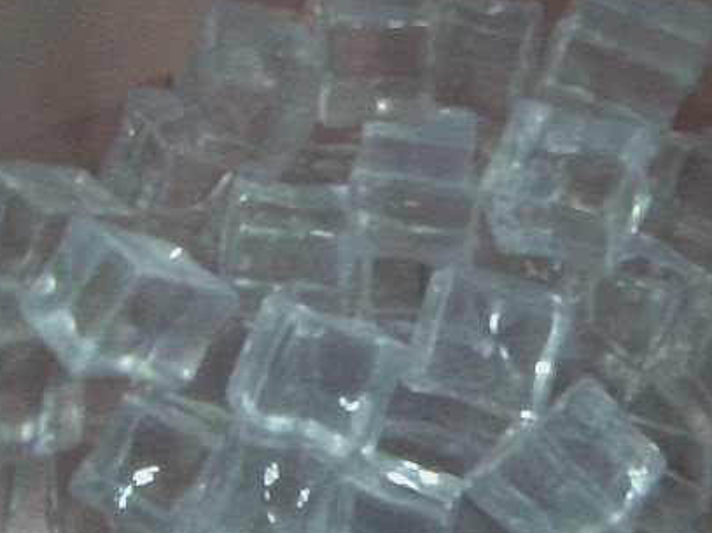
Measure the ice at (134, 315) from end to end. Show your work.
True size ≈ 3.1 cm
Edges: (51, 260), (199, 359)
Size in pixels = √((199 - 51)² + (359 - 260)²) = 178 px
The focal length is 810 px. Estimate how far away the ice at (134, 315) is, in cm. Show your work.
Depth = focal length × true size / size in pixels = 810 × 3.1 / 178 = 14.1 cm
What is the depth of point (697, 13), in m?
0.134
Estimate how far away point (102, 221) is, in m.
0.146
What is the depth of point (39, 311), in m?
0.143
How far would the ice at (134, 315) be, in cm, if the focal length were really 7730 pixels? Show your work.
Depth = focal length × true size / size in pixels = 7730 × 3.1 / 178 = 134.6 cm
